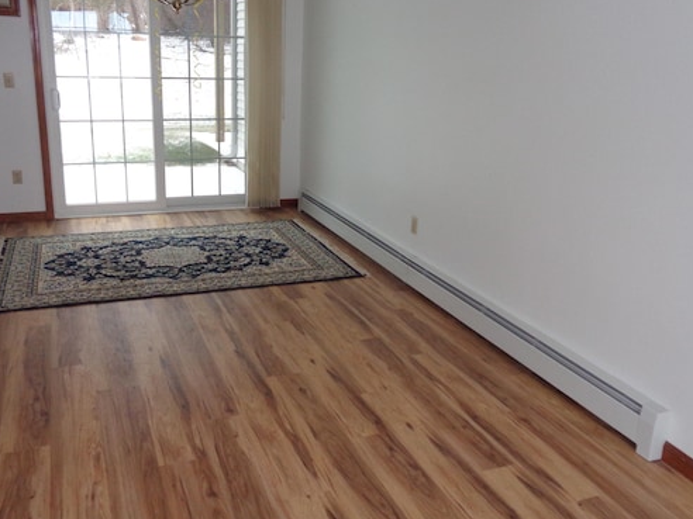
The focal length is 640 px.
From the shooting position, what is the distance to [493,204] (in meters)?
3.37

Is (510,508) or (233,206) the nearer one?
(510,508)

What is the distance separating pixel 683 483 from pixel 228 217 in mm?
4266

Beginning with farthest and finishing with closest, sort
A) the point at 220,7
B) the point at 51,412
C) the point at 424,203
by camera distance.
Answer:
the point at 220,7, the point at 424,203, the point at 51,412

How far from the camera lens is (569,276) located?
288cm

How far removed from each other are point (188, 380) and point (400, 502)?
1.19 meters

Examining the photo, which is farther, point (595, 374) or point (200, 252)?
point (200, 252)

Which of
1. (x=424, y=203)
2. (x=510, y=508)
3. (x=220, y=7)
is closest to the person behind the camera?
(x=510, y=508)

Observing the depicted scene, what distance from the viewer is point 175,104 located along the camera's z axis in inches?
220

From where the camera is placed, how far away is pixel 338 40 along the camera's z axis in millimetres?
5113

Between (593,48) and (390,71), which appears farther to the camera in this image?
(390,71)

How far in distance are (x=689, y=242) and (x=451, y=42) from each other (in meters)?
1.87

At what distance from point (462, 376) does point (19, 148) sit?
4.13m

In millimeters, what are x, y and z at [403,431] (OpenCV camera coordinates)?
(227, 685, 2586)

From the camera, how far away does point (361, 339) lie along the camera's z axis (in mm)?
3402

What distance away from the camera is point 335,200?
5.44 m

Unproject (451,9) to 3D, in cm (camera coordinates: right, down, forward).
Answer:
(59, -141, 358)

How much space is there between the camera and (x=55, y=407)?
264cm

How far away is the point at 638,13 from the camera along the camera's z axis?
7.80 ft

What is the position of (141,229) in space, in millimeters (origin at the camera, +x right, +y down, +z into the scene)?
(-1672, -243, 5204)

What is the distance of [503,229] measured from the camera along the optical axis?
3307 mm

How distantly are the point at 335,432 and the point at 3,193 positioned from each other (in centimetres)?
408

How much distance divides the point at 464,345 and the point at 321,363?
780 millimetres
